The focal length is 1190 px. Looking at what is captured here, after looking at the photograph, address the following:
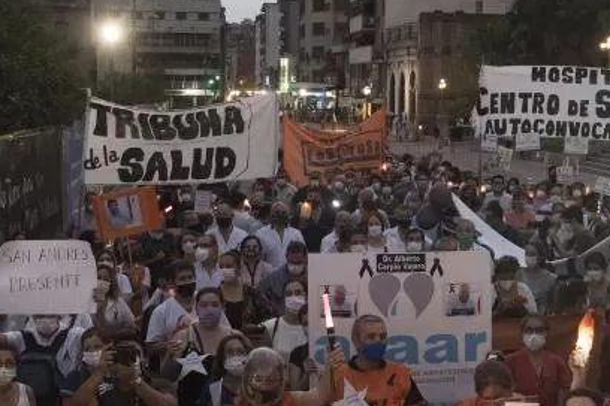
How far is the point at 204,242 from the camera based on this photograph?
11423 millimetres

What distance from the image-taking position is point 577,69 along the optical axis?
15.8 m

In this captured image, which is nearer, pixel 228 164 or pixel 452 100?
pixel 228 164

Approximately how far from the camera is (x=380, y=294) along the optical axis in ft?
27.7

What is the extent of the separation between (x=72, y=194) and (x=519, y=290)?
1337cm

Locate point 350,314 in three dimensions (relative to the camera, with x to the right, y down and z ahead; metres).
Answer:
(0.33, 0.80, 8.49)

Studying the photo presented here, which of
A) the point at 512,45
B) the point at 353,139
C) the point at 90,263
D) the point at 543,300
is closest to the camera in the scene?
the point at 90,263

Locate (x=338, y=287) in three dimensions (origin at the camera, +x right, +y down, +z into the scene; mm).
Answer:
(243, 607, 8499)

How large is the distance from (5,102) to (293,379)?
17.5m

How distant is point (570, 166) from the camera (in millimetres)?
20535

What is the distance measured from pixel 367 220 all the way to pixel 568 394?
8067 mm

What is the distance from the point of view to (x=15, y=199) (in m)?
18.6

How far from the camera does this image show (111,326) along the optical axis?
9.16 m

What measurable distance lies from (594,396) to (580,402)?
14 centimetres

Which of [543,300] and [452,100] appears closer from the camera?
[543,300]

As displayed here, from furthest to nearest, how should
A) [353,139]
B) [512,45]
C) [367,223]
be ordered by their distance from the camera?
[512,45] → [353,139] → [367,223]

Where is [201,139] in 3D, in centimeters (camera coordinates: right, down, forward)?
(-106, -65, 1228)

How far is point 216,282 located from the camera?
10.1 meters

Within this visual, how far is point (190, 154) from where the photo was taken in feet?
40.1

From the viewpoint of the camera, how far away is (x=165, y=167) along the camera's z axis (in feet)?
39.7

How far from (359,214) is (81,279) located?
6.01 meters

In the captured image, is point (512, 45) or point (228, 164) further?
point (512, 45)

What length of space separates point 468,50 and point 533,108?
64.9 meters
